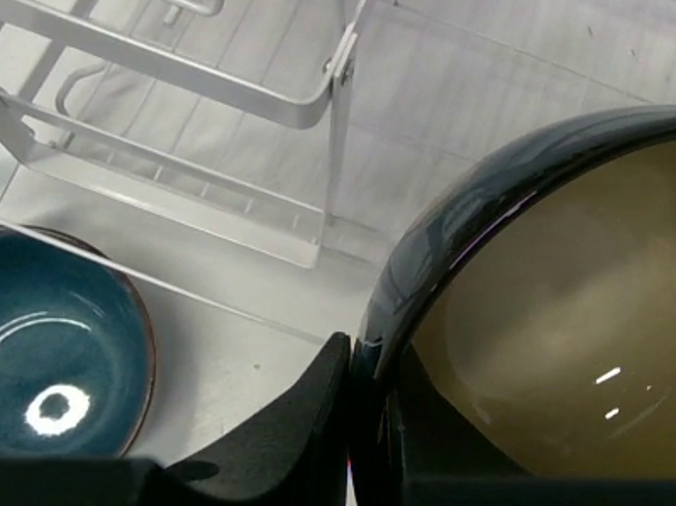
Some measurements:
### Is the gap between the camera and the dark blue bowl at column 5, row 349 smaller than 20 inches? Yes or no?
yes

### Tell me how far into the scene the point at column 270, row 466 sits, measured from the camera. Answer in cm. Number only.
7.8

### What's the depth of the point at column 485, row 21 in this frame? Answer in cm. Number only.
46.4

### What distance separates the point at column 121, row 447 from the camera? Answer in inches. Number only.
12.2

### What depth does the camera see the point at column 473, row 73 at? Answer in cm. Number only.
45.1

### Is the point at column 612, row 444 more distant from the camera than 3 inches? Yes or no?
yes

